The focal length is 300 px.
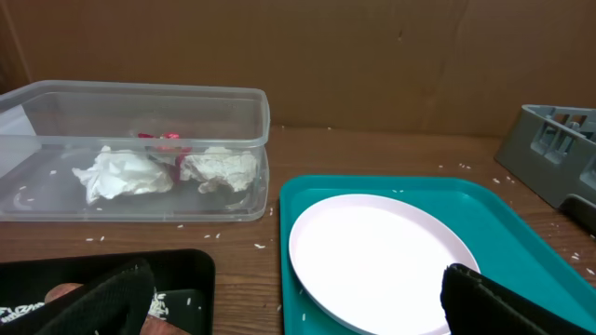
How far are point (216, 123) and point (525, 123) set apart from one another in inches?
20.33

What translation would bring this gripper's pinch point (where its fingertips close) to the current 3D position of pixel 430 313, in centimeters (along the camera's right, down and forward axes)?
(11.6, 9.4, 16.8)

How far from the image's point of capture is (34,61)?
53.1 cm

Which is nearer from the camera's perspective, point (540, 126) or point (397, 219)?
point (397, 219)

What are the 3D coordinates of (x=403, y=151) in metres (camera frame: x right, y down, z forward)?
(0.194, -0.032, 0.563)

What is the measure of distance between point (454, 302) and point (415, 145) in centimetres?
54.3

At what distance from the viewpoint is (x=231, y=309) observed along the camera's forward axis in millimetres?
260

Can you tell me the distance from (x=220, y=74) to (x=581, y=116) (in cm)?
65.5

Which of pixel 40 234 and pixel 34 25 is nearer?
pixel 40 234

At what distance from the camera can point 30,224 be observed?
1.064 ft

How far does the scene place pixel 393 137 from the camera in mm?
615

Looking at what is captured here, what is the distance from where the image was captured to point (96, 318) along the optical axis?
0.07m

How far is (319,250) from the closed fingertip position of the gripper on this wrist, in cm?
22.7

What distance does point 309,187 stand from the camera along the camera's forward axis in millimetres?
420

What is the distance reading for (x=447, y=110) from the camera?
62.4cm

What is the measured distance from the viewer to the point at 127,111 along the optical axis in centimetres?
44.7

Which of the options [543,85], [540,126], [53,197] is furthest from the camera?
[543,85]

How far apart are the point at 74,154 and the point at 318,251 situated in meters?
0.26

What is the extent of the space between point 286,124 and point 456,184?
33.3cm

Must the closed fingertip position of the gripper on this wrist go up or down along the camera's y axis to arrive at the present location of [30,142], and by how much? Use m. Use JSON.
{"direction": "up", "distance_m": 0.057}

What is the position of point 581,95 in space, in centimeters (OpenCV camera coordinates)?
(59.1, -15.3, 62.7)

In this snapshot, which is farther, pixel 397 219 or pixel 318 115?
pixel 318 115

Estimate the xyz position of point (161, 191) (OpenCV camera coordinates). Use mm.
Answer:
(-153, 26, 336)

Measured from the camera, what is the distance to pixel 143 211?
1.127 ft

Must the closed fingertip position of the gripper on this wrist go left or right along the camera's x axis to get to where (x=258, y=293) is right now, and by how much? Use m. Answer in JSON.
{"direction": "left", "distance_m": 0.036}

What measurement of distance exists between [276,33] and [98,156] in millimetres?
356

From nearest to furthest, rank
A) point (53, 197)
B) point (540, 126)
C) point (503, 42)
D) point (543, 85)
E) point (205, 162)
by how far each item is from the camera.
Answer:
point (205, 162) < point (53, 197) < point (540, 126) < point (503, 42) < point (543, 85)
